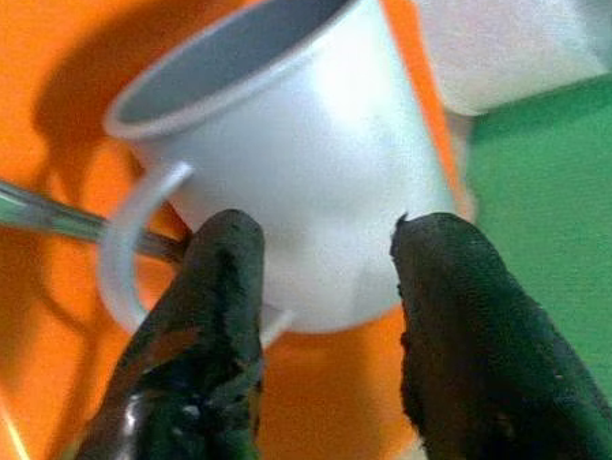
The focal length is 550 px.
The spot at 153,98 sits 0.15 m from the camera.
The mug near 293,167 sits 0.13 m from the camera.
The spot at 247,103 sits 0.12 m from the camera.
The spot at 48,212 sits 0.12 m from the camera.
